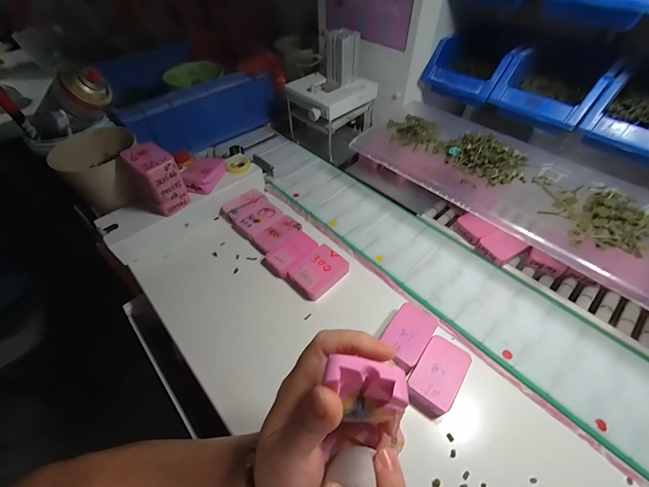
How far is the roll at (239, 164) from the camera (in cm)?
51.7
